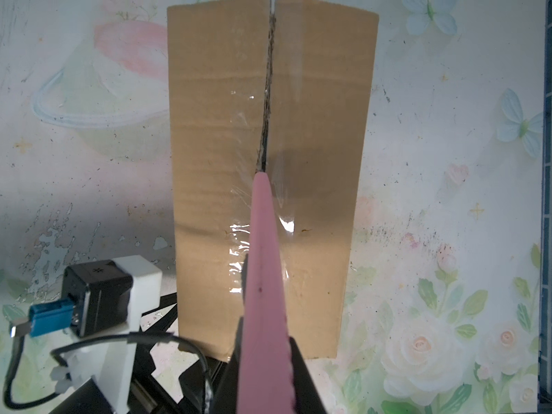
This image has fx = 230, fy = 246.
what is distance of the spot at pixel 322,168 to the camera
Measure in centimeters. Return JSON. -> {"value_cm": 15.8}
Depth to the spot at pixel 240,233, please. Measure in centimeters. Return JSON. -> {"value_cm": 16.3}
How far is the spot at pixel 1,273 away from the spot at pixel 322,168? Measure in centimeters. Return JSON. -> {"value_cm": 45.5}
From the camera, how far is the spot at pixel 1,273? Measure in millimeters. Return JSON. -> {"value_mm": 303}
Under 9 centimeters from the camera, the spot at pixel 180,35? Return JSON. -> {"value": false}
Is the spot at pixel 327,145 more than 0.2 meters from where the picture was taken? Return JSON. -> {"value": false}
